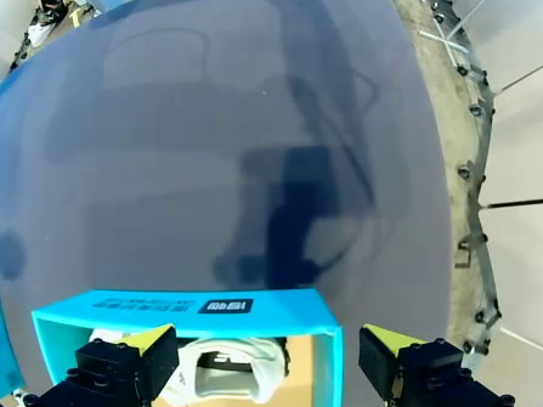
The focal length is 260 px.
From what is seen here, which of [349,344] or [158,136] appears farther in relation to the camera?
[158,136]

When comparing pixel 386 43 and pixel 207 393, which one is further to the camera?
pixel 386 43

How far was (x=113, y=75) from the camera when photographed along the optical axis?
0.378 meters

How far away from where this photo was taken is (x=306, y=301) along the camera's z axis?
0.888ft

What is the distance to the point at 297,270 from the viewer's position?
33.7 centimetres

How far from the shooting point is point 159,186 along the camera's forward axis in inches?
13.89

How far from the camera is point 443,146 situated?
113.0 centimetres

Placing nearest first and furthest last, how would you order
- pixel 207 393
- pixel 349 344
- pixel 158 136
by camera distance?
pixel 207 393
pixel 349 344
pixel 158 136

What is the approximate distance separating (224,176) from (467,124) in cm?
152.0

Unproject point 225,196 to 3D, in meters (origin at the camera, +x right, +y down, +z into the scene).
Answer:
(-0.063, -0.010, 0.349)

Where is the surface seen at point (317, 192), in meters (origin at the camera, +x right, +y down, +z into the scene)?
(0.063, -0.015, 0.348)

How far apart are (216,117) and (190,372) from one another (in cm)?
33.8

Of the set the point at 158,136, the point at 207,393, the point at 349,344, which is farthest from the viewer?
the point at 158,136

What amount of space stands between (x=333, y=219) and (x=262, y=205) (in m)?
0.098

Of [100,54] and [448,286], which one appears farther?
[100,54]

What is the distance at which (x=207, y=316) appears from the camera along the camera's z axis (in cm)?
23.3

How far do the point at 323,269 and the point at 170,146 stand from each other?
0.933ft

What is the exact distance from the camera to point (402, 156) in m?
0.353

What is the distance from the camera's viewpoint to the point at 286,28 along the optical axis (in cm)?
38.0

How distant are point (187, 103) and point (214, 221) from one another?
191 millimetres

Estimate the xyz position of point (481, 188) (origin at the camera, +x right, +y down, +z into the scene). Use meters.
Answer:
(1.074, -0.111, 0.993)

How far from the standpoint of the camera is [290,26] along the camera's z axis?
15.00 inches

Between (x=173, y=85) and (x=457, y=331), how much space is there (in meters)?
1.639
